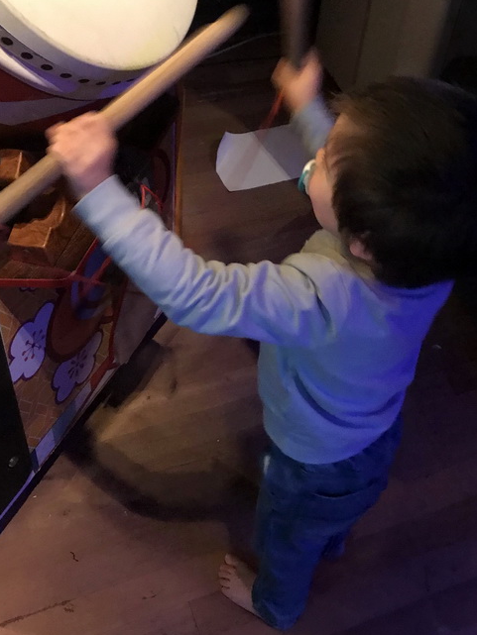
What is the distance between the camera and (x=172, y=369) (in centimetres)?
137

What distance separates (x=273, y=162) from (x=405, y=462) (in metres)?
0.80

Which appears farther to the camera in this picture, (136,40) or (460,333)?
(460,333)

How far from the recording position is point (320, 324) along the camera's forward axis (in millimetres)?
642

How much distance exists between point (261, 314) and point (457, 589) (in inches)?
31.3

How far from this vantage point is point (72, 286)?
0.97 metres

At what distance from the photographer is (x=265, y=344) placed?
2.79 ft

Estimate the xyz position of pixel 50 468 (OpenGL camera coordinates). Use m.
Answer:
(-0.32, -0.25, -1.23)

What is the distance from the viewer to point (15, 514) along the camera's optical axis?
3.87 ft

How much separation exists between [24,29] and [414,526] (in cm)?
99

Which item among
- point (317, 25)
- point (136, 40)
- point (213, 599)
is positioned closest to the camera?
point (136, 40)

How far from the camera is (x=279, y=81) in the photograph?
0.87 meters

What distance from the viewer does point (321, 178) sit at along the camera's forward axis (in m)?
0.64

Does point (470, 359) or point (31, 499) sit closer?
point (31, 499)

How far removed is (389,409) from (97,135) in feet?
1.43

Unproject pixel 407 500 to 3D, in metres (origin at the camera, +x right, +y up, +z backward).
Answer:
(0.29, -0.31, -1.26)

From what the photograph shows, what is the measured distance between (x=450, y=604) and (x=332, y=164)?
2.80 ft

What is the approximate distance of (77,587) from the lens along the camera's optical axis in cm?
113

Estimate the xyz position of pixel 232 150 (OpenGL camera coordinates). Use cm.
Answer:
(-1, 42, -176)

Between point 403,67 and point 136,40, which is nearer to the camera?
point 136,40

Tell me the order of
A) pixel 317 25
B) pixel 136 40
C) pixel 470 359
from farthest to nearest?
pixel 317 25 → pixel 470 359 → pixel 136 40

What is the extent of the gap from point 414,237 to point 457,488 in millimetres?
830

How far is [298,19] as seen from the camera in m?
0.94
